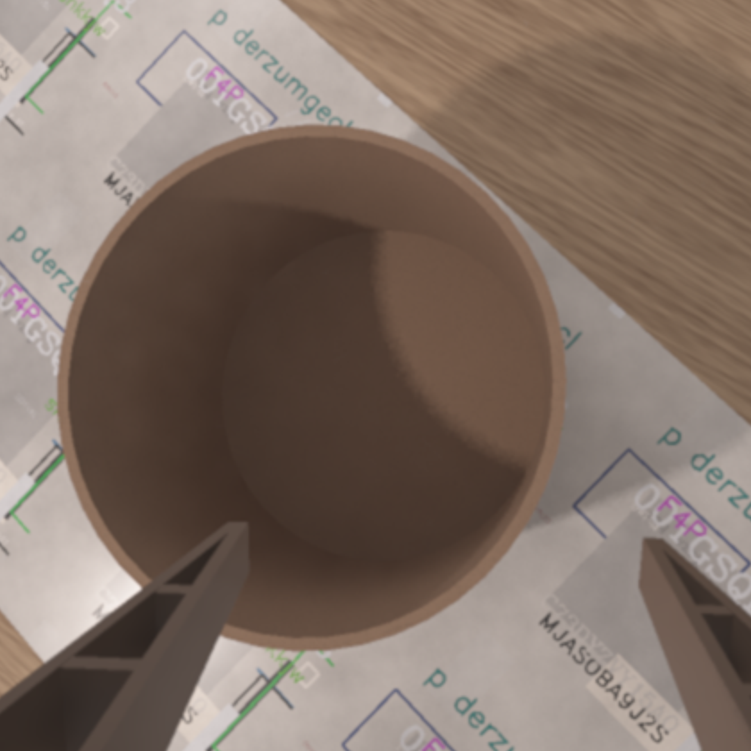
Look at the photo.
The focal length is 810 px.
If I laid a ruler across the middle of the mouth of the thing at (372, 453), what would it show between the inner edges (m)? About 0.190 meters
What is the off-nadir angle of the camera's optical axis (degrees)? About 13 deg
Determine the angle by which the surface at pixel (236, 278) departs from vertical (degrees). About 3 deg
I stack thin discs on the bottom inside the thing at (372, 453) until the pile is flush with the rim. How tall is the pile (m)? About 0.142 meters
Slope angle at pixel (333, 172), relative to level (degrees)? About 89 deg
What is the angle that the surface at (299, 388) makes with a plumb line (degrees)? About 90 deg
